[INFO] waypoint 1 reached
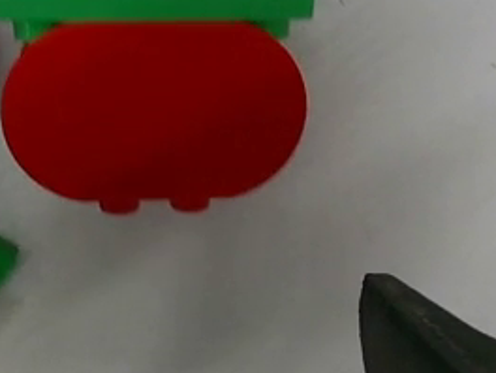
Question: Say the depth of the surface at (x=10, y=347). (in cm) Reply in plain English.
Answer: 20.1 cm from the camera.

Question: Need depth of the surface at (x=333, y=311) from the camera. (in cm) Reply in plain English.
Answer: Close to 21.5 cm.

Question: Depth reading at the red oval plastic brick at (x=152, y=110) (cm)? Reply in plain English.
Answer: The red oval plastic brick at (x=152, y=110) sits about 15.1 cm away.

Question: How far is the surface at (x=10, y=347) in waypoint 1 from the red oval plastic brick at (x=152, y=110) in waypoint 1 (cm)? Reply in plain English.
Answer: Around 9.1 cm, point to point.

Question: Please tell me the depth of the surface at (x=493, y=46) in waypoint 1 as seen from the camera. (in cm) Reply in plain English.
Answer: The surface at (x=493, y=46) in waypoint 1 sits about 19.3 cm away.

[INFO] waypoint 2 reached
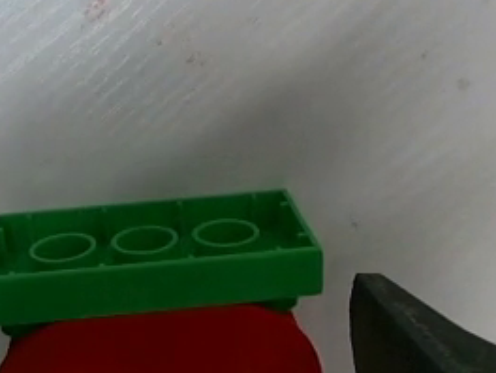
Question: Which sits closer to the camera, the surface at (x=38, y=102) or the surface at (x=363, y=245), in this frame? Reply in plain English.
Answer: It looks like the surface at (x=38, y=102) is nearer.

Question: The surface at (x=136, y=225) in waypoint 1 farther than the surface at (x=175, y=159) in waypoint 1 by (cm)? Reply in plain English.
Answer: That's about 3.7 cm.

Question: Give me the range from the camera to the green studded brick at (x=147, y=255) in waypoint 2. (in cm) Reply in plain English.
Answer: It's 13.3 cm away.

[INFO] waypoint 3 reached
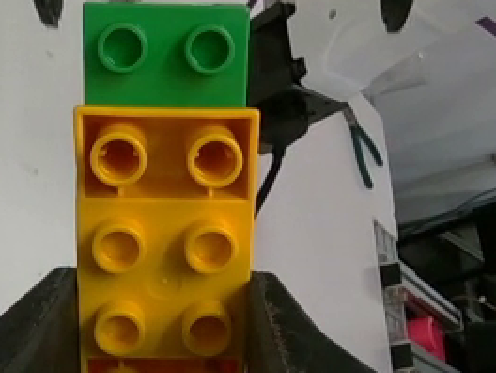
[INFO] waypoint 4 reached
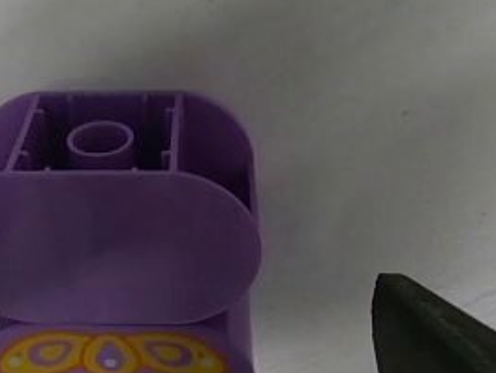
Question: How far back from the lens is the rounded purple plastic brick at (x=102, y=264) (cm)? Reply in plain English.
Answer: Approximately 14.1 cm.

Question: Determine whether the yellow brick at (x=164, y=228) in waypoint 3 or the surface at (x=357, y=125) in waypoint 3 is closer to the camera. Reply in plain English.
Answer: Should be the yellow brick at (x=164, y=228) in waypoint 3.

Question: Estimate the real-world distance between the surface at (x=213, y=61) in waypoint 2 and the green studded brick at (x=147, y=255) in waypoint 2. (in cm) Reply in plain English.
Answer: Looks like 4.3 cm.

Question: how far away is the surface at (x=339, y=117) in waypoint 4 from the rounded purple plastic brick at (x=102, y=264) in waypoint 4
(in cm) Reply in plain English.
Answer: Roughly 6.0 cm.

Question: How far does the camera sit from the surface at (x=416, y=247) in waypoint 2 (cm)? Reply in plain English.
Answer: Approximately 17.2 cm.

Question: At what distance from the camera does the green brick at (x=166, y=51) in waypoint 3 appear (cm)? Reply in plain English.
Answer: It's roughly 13.9 cm from the lens.

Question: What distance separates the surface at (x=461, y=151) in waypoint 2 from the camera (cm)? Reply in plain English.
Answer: Looks like 16.6 cm.

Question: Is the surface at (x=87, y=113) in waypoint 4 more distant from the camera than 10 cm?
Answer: Yes

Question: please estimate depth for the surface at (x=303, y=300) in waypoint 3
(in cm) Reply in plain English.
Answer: The depth is 74.2 cm.

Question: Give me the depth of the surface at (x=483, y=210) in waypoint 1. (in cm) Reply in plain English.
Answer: Depth: 21.1 cm.

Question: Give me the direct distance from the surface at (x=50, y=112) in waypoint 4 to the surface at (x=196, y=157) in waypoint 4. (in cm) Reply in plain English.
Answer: It's about 3.2 cm.

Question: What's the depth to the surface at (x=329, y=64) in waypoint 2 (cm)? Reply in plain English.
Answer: Roughly 15.4 cm.

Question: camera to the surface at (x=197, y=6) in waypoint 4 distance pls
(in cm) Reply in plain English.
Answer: Maybe 14.6 cm.

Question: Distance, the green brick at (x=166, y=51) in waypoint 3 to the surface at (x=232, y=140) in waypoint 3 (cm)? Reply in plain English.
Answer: About 2.5 cm, straight-line.

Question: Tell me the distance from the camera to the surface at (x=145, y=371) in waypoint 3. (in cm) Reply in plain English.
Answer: 13.9 cm or so.

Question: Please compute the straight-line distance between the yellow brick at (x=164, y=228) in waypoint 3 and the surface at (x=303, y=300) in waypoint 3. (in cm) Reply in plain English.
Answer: The distance is about 62.4 cm.

